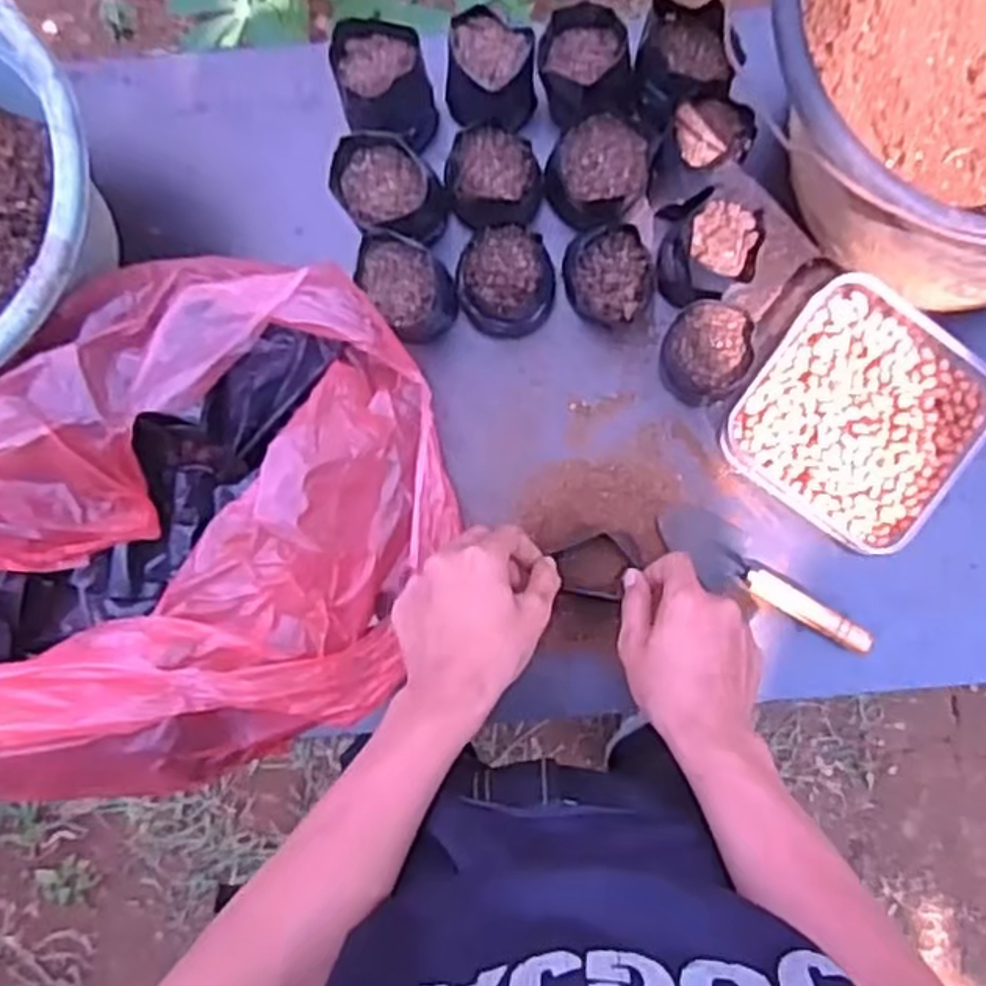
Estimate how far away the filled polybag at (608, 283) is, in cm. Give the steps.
Edges: (609, 225), (609, 331)
True size ~ 7.4 cm
Apparent size = 331 - 225 = 106 px
Focal length ~ 950 px
Depth = focal length * true size / apparent size = 950 * 7.4 / 106 = 66.3 cm
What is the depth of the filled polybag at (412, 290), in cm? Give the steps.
Edges: (366, 235), (443, 335)
True size ~ 8.7 cm
Apparent size = sqrt((443 - 366)**2 + (335 - 235)**2) = 126 px
Depth = focal length * true size / apparent size = 950 * 8.7 / 126 = 65.6 cm
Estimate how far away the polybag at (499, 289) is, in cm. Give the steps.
Edges: (508, 224), (508, 340)
True size ~ 8.1 cm
Apparent size = 340 - 224 = 116 px
Depth = focal length * true size / apparent size = 950 * 8.1 / 116 = 66.3 cm
